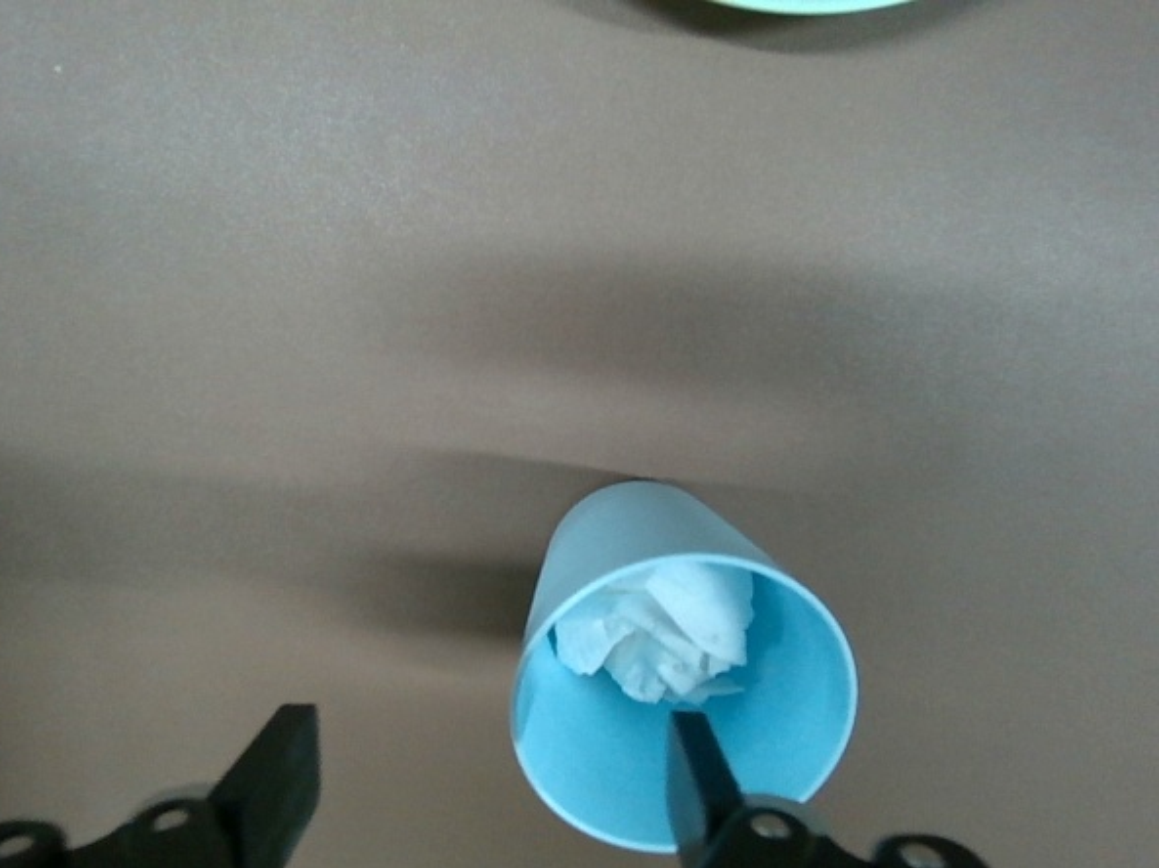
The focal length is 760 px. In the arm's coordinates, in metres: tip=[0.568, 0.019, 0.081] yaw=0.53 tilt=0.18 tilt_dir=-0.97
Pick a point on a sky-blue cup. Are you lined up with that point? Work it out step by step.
Sky-blue cup: pixel (593, 747)
Going straight down, the gripper lands at: (503, 595)
Gap right in the image: about 0.025 m
Gap up in the image: about -0.019 m
Image right, in the arm's axes = (cos(yaw), sin(yaw)) = (cos(0.53), sin(0.53)) = (0.863, 0.506)
Image up, in the arm's axes = (-sin(yaw), cos(yaw)) = (-0.506, 0.863)
Move = gap right * image right + gap up * image up = 0.025 * (0.863, 0.506) + (-0.019) * (-0.506, 0.863) = (0.031, -0.004) m
Target = tip + move = (0.568, 0.019) + (0.031, -0.004) = (0.599, 0.015) m
Distance to move = sqrt(0.031^2 + (-0.004)^2) = 0.031 m
Lined up (within 0.02 m)? 0.031 >= 0.02, so no
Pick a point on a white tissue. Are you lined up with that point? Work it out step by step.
White tissue: pixel (665, 626)
Going straight down, the gripper lands at: (503, 595)
Gap right in the image: about 0.045 m
Gap up in the image: about 0.010 m (measured parallel to the ground, though from here the point appears below the landing spot)
Image right, in the arm's axes = (cos(yaw), sin(yaw)) = (cos(0.53), sin(0.53)) = (0.863, 0.506)
Image up, in the arm's axes = (-sin(yaw), cos(yaw)) = (-0.506, 0.863)
Move = gap right * image right + gap up * image up = 0.045 * (0.863, 0.506) + 0.010 * (-0.506, 0.863) = (0.034, 0.031) m
Target = tip + move = (0.568, 0.019) + (0.034, 0.031) = (0.602, 0.050) m
Distance to move = sqrt(0.034^2 + 0.031^2) = 0.046 m
Lined up (within 0.02 m)? 0.046 >= 0.02, so no
